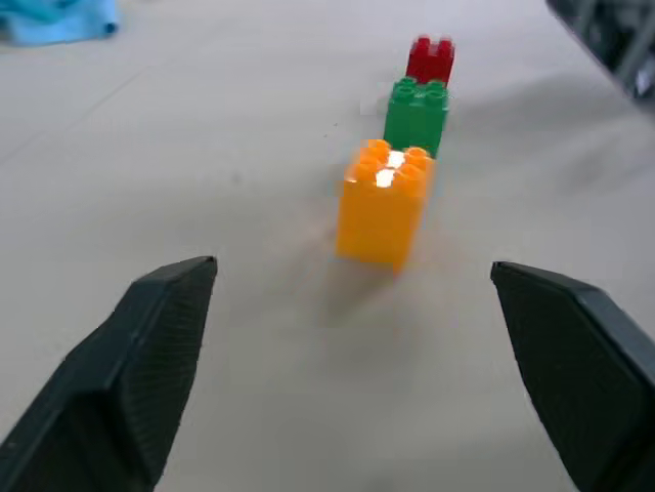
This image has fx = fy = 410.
Input: Camera-to-point (335,120) range?
[1] 10.6 inches
[2] 17.0 inches
[3] 6.5 inches
Output: [1]
Input: Camera-to-point (188,293) range?
[1] 4.6 inches
[2] 10.0 inches
[3] 6.8 inches
[4] 3.1 inches
Output: [4]
Input: Camera-to-point (103,113) range?
[1] 11.0 inches
[2] 17.3 inches
Output: [1]
Input: Camera-to-point (586,325) range?
[1] 4.4 inches
[2] 12.4 inches
[3] 2.6 inches
[4] 7.4 inches
Output: [3]
Input: Camera-to-point (100,17) range?
[1] 5.2 inches
[2] 15.0 inches
[3] 25.4 inches
[4] 8.9 inches
Output: [2]
